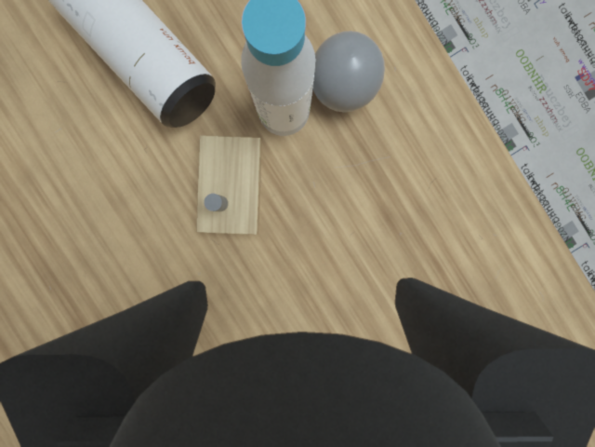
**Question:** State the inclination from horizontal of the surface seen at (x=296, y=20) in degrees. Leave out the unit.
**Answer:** 0

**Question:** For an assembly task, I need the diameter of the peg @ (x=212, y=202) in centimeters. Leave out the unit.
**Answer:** 1.3

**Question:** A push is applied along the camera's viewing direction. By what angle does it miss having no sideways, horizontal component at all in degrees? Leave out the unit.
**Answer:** 1

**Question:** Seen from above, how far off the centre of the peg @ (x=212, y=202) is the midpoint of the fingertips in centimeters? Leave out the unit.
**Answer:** 7.4

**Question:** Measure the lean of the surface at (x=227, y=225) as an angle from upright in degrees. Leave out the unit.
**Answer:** 90

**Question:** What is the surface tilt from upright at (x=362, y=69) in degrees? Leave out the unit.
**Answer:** 67

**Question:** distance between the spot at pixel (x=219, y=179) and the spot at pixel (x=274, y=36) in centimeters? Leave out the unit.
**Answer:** 13.7

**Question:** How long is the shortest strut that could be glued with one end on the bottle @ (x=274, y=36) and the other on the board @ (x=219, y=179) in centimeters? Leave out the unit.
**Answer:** 1.1

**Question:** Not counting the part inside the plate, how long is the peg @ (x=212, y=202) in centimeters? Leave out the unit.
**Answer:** 2.4

